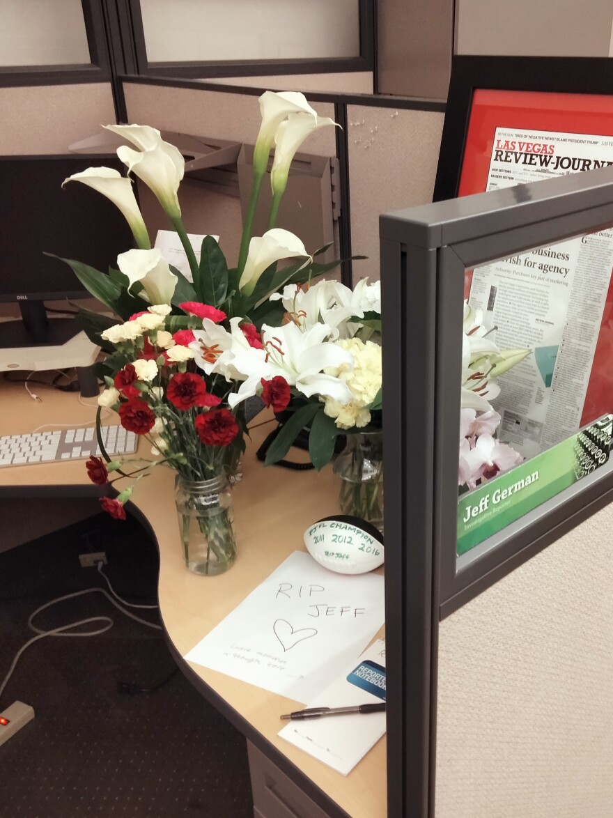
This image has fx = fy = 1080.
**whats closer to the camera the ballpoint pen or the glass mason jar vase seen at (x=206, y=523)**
ballpoint pen

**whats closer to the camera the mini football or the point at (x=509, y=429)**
point at (x=509, y=429)

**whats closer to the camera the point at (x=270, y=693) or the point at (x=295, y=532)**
point at (x=270, y=693)

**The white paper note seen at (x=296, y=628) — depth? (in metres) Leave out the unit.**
1.46

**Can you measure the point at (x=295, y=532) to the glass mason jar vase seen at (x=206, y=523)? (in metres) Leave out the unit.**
0.16

